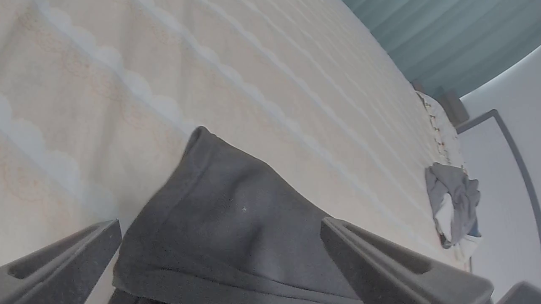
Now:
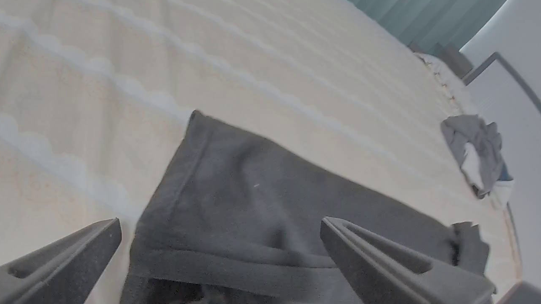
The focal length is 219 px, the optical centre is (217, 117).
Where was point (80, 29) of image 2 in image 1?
[94, 10]
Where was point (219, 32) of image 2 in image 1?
[237, 40]
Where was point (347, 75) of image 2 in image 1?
[350, 106]
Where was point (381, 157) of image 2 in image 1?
[364, 197]
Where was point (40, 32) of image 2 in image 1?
[51, 5]
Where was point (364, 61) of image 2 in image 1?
[369, 94]
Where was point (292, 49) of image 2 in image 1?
[304, 71]
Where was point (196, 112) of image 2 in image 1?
[202, 129]
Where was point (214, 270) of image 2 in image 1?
[193, 295]
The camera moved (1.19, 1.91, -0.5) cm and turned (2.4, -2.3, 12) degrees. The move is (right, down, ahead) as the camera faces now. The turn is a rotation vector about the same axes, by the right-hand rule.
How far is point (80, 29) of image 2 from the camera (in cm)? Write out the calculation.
In image 1: (94, 10)
Lens distortion: too large to triangulate
Estimated depth ≈ 17.0 cm
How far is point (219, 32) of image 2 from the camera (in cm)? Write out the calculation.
In image 1: (237, 40)
Lens distortion: small
Without the rotation = (237, 40) rotated by (-2.4, 2.3, -12) degrees = (230, 47)
Shift in y = 47 - 32 = 15 px
Pixels from centre = 47 - 117 = -70 px
Depth = (focal length · move down - pixels from centre · move ahead) / shift = (219 · 1.91 - (-70) · (-0.5)) / 15 = (418.29 - 35) / 15 = 383.29 / 15 = 25.6 cm
